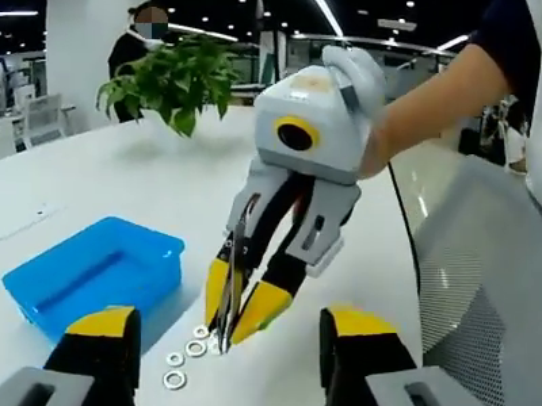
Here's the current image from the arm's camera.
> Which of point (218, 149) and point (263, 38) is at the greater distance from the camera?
Point (263, 38).
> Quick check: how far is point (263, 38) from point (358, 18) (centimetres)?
~397.1 centimetres.
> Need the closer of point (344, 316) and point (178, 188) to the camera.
Point (344, 316).
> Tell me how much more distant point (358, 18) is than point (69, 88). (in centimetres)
~209.6 centimetres.
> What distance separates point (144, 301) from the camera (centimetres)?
~23.9 centimetres.
